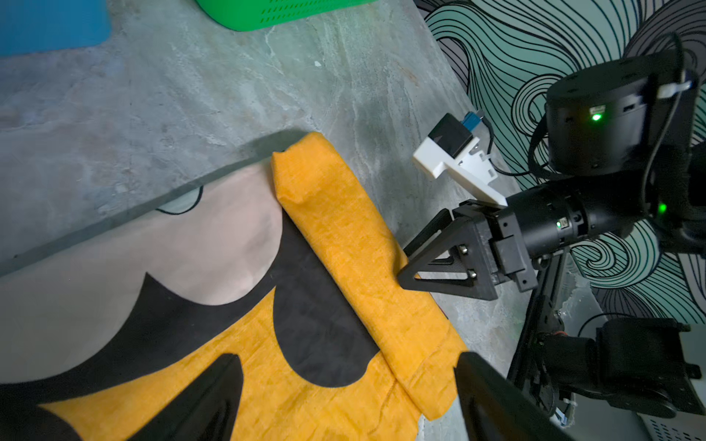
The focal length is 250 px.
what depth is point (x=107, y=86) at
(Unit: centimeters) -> 18.2 centimeters
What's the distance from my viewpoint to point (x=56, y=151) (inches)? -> 6.2 inches
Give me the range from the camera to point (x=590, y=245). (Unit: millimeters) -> 526 millimeters
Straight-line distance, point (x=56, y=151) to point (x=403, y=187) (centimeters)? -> 30.3 centimeters
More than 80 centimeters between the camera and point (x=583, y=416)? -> no
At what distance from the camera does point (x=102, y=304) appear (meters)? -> 0.149 meters
